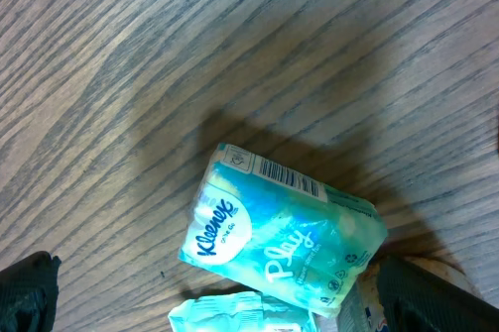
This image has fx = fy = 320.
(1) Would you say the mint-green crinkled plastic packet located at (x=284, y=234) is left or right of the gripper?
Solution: I'm going with right.
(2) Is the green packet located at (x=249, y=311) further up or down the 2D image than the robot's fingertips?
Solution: The green packet located at (x=249, y=311) is further down in the 2D image.
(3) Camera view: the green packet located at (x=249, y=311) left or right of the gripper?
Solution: The answer is right.
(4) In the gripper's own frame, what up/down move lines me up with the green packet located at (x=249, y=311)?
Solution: Shift 8.6 cm down.
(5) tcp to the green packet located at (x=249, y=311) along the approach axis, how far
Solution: 5.6 cm forward.
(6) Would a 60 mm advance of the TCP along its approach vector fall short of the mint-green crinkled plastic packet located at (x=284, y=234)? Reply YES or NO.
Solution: NO.
